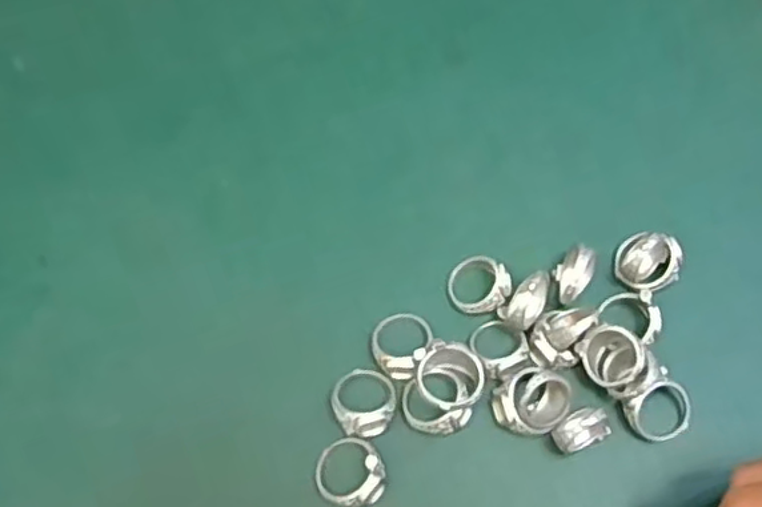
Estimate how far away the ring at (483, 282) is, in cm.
32.1
